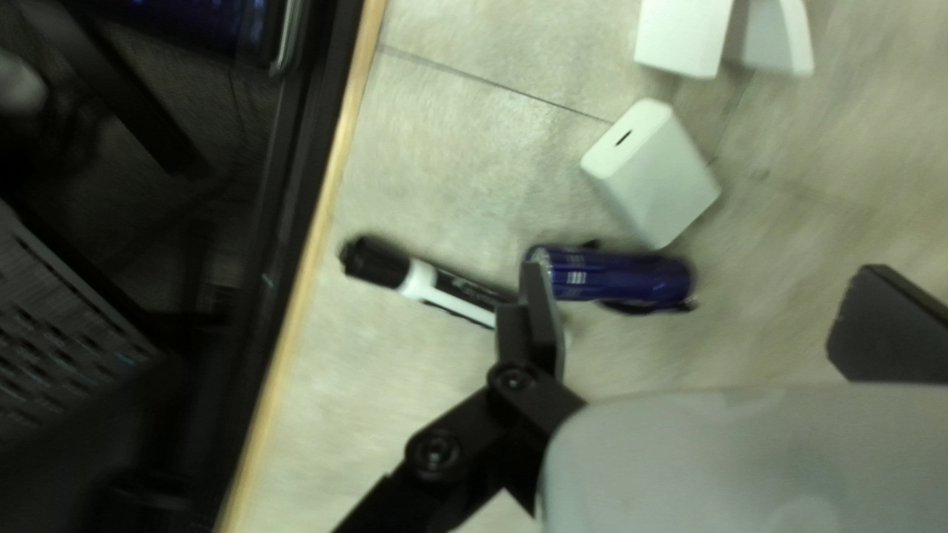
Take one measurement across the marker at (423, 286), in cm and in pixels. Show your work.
Actual span ≈ 1.6 cm
Edge pixels: (418, 300), (431, 265)
Apparent span = √((431 - 418)² + (300 - 265)²) = 37 px
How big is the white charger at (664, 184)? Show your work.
Actual span ≈ 5.7 cm
Edge pixels: (615, 123), (693, 220)
Apparent span = √((693 - 615)² + (220 - 123)²) = 124 px
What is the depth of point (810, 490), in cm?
6.6
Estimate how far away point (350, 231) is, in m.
0.213
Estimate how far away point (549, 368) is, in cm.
11.3
